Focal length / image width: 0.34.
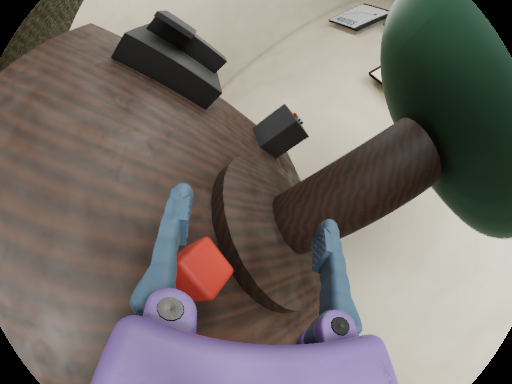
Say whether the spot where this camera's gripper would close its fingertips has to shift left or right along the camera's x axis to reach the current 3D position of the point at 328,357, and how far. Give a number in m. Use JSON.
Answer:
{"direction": "right", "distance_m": 0.019}

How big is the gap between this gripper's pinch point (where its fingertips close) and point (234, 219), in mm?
77

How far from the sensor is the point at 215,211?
8.38 inches

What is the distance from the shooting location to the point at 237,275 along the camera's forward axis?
0.19m

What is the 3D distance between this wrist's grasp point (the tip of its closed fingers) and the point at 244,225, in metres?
0.08

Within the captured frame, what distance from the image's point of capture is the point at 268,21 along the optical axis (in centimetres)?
124.9

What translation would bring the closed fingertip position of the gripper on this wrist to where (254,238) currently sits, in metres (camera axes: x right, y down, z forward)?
(-0.002, 0.038, 0.079)

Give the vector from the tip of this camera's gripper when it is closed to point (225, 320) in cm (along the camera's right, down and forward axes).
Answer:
(-3.3, 11.5, 1.3)

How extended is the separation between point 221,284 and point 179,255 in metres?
0.04

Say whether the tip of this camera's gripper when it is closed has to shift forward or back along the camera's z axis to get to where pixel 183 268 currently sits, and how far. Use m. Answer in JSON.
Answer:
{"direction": "back", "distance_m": 0.025}

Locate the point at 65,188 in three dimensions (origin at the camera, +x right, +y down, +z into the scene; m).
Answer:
(-0.159, -0.003, 0.082)

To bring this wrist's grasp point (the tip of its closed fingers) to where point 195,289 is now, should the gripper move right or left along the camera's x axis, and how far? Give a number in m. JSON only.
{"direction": "left", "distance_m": 0.046}

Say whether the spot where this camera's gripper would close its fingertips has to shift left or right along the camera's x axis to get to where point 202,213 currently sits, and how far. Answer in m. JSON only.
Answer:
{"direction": "left", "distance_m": 0.066}

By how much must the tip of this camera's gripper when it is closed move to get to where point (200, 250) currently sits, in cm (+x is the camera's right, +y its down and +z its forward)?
(-4.4, 2.6, -0.7)

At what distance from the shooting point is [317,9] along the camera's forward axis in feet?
3.66

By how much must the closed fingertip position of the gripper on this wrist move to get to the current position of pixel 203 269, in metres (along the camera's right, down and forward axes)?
(-0.041, 0.039, -0.014)

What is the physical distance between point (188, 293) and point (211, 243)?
0.159ft

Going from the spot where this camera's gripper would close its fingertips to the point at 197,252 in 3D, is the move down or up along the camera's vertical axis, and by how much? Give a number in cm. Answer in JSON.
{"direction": "down", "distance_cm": 2.7}

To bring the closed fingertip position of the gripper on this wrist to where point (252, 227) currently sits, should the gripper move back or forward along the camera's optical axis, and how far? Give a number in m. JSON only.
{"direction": "forward", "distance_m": 0.087}

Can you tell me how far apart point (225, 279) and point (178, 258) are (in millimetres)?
43
